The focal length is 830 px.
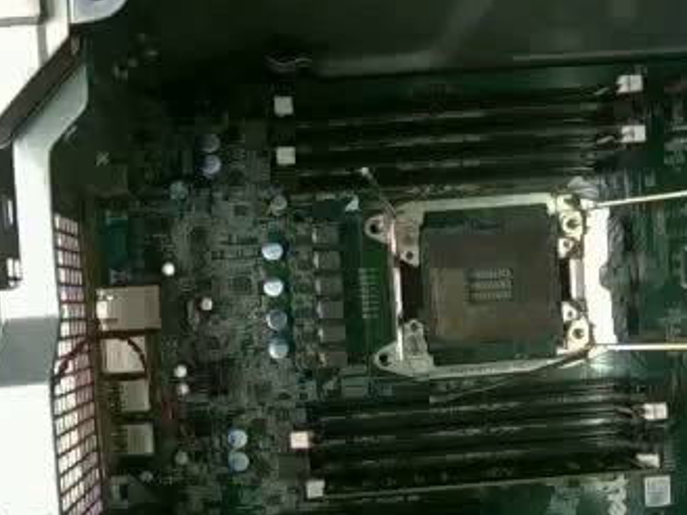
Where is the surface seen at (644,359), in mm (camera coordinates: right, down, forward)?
(128, 44, 357)

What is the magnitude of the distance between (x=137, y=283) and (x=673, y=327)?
0.226 m

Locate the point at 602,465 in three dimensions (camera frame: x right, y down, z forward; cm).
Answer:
(11.0, 8.9, 35.1)

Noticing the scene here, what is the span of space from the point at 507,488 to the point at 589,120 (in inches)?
6.28

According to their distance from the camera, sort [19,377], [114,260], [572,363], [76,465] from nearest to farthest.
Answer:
[19,377], [76,465], [114,260], [572,363]

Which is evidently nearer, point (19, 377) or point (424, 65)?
point (19, 377)

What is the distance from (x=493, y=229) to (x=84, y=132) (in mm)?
178

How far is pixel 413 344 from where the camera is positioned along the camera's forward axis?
13.68 inches

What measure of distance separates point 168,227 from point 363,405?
11.1 cm

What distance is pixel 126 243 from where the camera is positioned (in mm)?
338

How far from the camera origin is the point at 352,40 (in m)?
0.321

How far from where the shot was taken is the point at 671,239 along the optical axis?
361 millimetres

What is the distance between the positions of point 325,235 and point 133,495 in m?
0.133

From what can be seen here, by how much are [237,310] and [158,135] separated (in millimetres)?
81

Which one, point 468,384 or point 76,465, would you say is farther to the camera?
point 468,384

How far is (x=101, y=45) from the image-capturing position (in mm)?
228

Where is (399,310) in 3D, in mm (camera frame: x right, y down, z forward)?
(23, 23, 348)

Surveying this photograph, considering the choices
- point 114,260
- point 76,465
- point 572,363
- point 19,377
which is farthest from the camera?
point 572,363

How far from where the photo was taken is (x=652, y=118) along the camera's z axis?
0.361 metres

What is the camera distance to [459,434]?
0.348 meters

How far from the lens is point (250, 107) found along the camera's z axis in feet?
1.147

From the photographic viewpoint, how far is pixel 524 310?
0.353m
